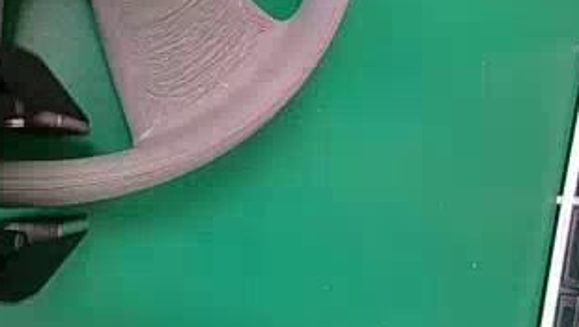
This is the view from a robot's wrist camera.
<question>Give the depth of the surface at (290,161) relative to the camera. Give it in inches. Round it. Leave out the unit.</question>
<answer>9</answer>
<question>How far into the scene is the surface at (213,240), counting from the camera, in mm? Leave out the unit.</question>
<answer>206</answer>
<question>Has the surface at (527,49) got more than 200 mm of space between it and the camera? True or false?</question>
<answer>True</answer>
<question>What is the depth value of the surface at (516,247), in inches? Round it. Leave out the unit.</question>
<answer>14</answer>
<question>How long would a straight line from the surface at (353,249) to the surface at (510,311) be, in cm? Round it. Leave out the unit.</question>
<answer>19</answer>
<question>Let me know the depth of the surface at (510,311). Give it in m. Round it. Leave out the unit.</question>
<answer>0.36</answer>
